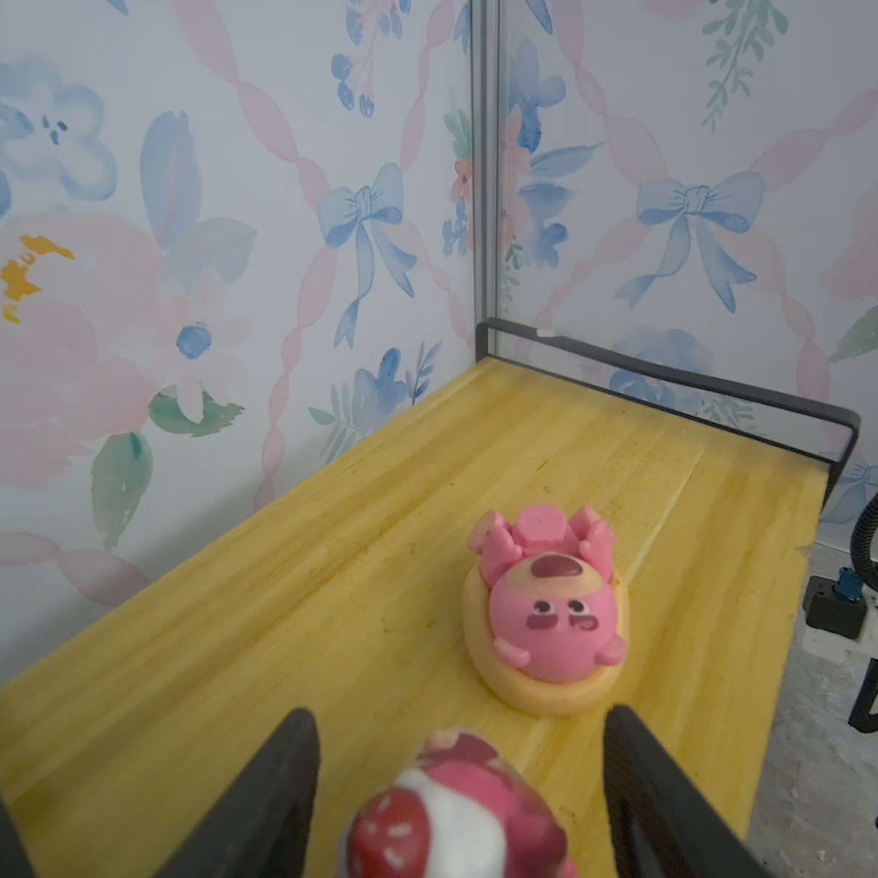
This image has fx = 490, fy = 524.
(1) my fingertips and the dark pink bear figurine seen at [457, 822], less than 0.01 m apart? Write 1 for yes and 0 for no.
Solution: 0
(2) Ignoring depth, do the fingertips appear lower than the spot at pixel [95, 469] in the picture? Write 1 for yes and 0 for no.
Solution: 1
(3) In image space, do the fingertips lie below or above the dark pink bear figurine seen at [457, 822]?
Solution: above
